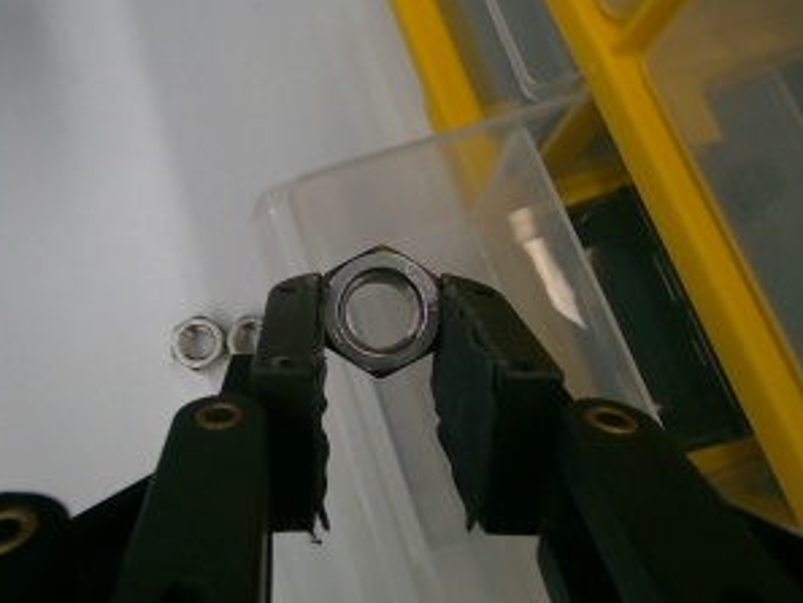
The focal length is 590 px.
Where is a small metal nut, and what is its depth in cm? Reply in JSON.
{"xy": [196, 328], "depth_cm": 25.0}
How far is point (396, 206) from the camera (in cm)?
20.3
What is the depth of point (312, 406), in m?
0.081
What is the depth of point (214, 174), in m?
0.273
